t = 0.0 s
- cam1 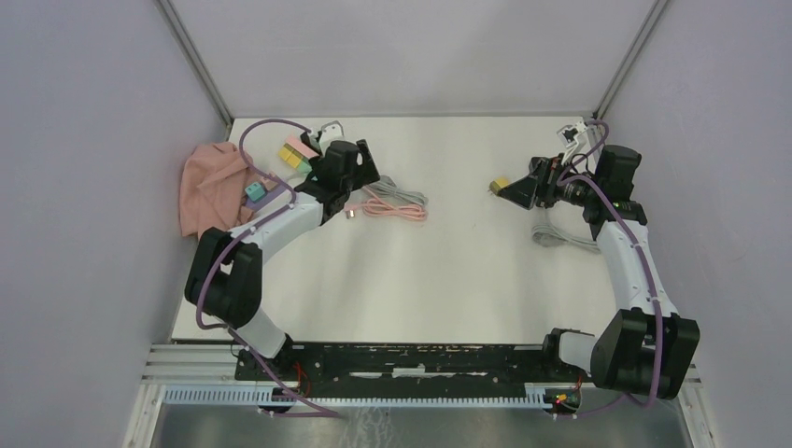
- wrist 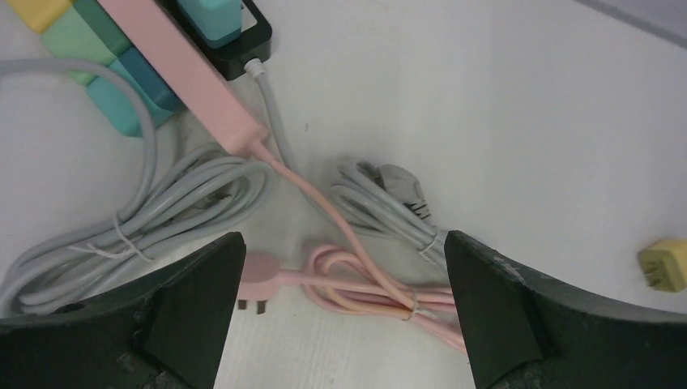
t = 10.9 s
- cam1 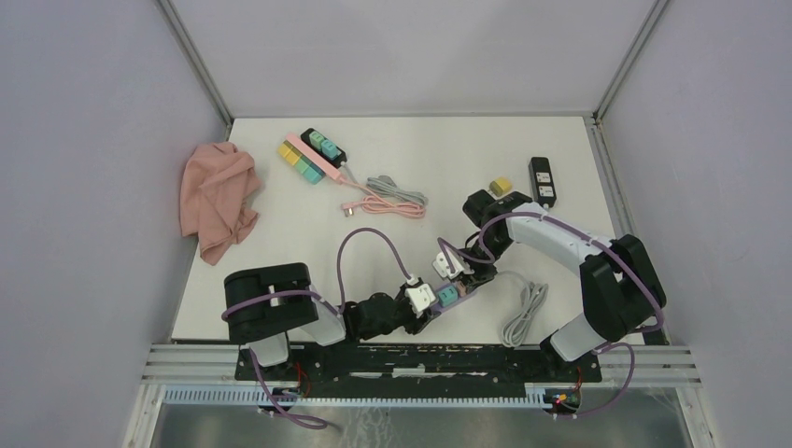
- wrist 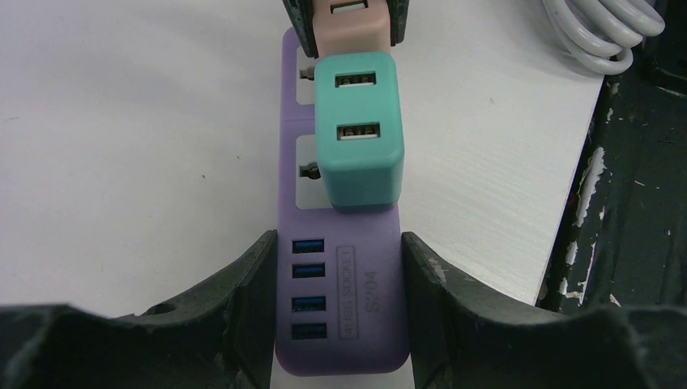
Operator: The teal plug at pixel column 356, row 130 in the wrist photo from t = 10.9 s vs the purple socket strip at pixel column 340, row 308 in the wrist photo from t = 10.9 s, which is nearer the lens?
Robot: the teal plug
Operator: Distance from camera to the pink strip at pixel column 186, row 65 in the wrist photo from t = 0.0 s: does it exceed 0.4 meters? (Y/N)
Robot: N
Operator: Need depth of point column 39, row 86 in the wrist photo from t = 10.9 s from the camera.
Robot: 0.212 meters
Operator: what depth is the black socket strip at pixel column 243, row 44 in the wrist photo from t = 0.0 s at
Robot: 0.252 meters
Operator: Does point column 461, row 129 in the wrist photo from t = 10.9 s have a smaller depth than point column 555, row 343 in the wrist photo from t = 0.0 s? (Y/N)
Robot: N
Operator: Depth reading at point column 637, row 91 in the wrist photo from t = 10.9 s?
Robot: 0.191 meters
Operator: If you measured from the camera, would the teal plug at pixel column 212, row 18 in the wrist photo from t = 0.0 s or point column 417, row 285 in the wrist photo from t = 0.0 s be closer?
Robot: the teal plug at pixel column 212, row 18 in the wrist photo from t = 0.0 s
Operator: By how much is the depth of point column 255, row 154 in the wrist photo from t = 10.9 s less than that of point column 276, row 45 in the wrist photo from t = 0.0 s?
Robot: 0.104 meters
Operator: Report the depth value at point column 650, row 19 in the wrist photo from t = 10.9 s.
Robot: 0.173 meters
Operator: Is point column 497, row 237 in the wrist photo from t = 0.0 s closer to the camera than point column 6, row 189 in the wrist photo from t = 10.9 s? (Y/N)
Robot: N
